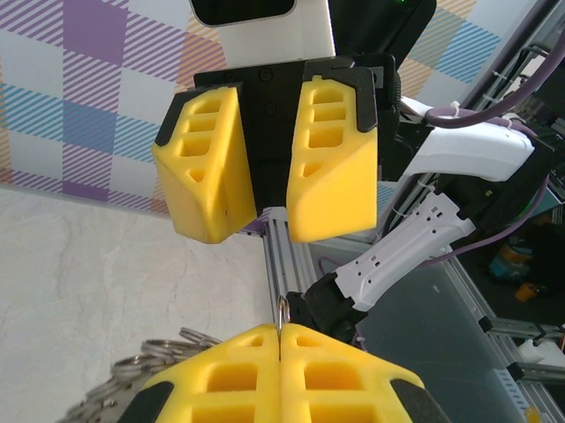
From the lens, the spot at (99, 204) is about 0.669 m away.
From the viewpoint of this photo, the spot at (386, 350) is 0.649 m away.
Measured from the camera, the farther of the spot at (58, 352) and the spot at (169, 52) is the spot at (169, 52).
Along the camera's viewing axis, the spot at (146, 240) is 0.641 m out.
The range from the camera to the spot at (500, 248) is 2.496 m.
